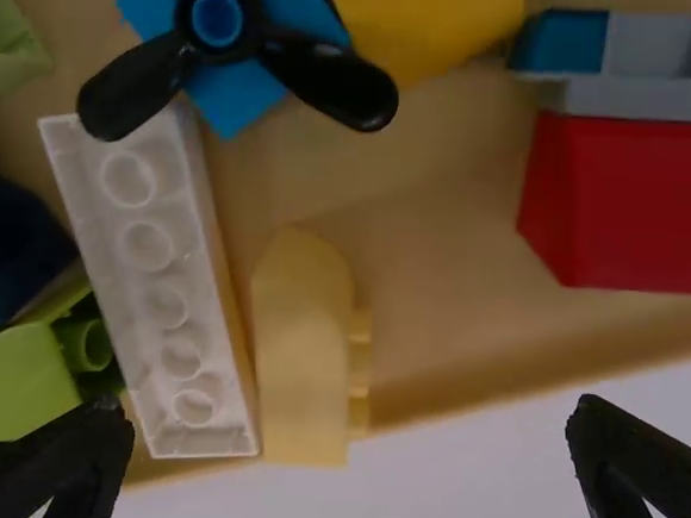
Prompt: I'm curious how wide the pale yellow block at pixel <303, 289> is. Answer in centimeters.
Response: 2.0 centimetres

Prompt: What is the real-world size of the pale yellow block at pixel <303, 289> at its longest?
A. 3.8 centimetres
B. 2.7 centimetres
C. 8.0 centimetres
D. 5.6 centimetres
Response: D. 5.6 centimetres

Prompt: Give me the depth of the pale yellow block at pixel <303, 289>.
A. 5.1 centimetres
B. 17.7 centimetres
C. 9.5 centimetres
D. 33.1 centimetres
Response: C. 9.5 centimetres

